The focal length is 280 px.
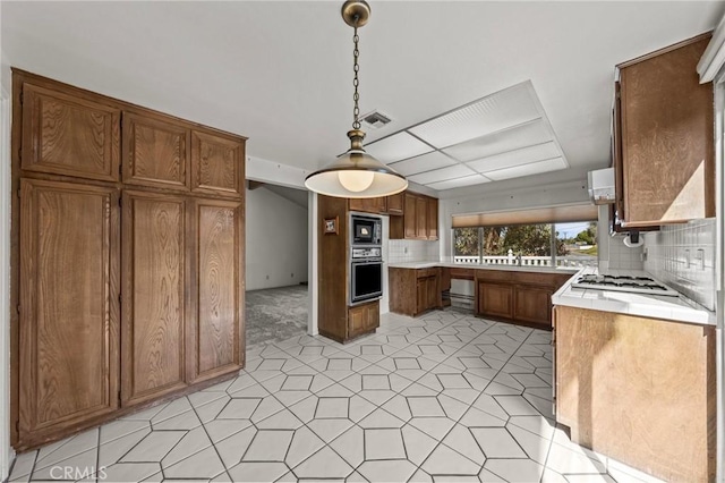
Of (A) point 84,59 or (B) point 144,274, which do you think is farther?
(B) point 144,274

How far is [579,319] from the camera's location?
175cm

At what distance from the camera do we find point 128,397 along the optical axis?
6.73ft

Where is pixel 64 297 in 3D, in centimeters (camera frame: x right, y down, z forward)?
(-193, 36, 181)

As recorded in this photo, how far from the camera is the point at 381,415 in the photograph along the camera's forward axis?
6.68ft

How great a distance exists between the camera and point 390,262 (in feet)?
16.6

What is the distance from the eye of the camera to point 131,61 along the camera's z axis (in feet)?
5.40

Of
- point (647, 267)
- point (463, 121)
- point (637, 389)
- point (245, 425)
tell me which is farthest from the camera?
point (647, 267)

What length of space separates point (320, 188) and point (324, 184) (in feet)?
0.15

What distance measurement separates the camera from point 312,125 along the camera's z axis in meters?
2.52

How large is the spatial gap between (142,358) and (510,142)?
3.83 m

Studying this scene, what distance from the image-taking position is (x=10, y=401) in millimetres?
1634

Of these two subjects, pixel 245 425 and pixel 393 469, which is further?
pixel 245 425

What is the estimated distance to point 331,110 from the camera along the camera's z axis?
7.39 ft

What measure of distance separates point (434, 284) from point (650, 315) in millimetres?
3638

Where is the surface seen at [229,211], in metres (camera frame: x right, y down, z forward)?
(-1.25, -0.28, 2.64)

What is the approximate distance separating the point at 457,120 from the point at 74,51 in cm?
256

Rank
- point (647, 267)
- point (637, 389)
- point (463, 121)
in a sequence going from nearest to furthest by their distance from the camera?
point (637, 389)
point (463, 121)
point (647, 267)

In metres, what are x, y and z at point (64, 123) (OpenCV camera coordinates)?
(-1.94, -0.77, 1.83)

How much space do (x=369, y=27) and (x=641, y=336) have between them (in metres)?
2.18

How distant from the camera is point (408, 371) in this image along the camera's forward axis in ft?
9.00

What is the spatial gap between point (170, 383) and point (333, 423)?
1.38 m

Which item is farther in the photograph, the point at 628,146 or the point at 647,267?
the point at 647,267
